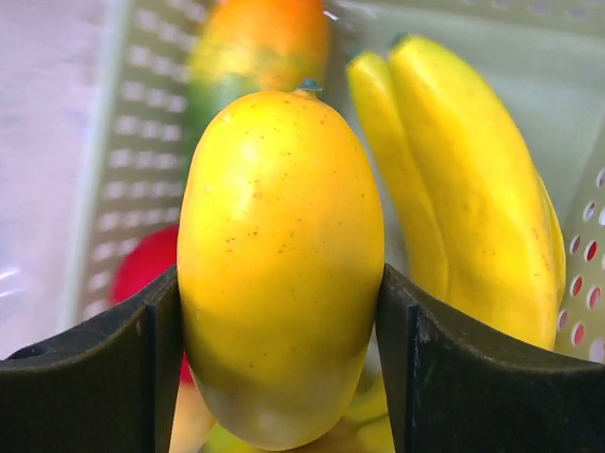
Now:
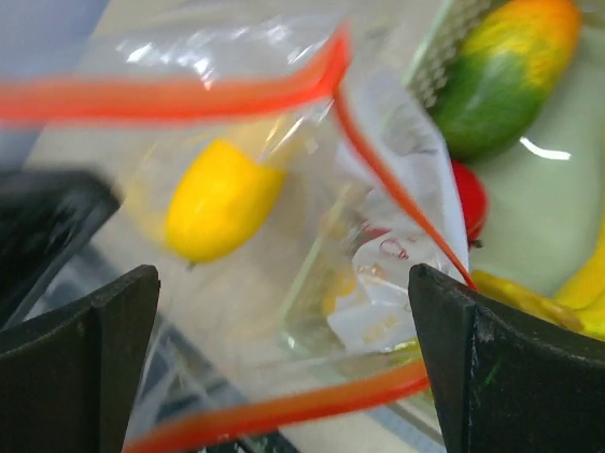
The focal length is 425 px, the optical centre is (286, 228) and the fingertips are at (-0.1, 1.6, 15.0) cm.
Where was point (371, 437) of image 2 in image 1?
out of view
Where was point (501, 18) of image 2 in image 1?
[215, 29]
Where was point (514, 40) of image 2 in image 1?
[230, 58]
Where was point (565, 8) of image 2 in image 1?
out of view
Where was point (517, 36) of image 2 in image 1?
[232, 50]
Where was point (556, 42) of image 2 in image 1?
[284, 45]
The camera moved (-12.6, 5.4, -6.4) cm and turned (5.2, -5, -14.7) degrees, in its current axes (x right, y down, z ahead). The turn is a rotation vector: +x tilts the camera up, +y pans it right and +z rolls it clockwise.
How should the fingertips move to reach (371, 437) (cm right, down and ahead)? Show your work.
Same point in image 1: out of view, so can't triangulate
Estimated depth: about 32.1 cm
Right of the camera: about 6.6 cm
Down from the camera: about 16.0 cm
Offset = (right, down, depth) - fingertips = (6.6, 16.0, 32.1) - (-0.1, 1.6, 15.0) = (6.7, 14.4, 17.1) cm
Between the fingers? no
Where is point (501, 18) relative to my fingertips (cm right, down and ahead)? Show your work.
Same point in image 1: (215, 29)
Lens distortion: small
Corrected for the turn = (215, 29) rotated by (-5.2, 5, 14.7) degrees = (300, 69)
Shift in x = 300 - 501 = -201 px
Pixels from centre = 300 - 286 = 14 px
Depth = (focal length * move right - pixels from centre * move ahead) / shift = (425 * (-12.6) - 14 * (-6.4)) / (-201) = (-5355 - (-89.6)) / (-201) = -5265.4 / (-201) = 26.2 cm
Right of the camera: about 13.5 cm
Down from the camera: about -13.2 cm
Offset = (right, down, depth) - fingertips = (13.5, -13.2, 26.2) - (-0.1, 1.6, 15.0) = (13.6, -14.8, 11.2) cm
Between the fingers? no
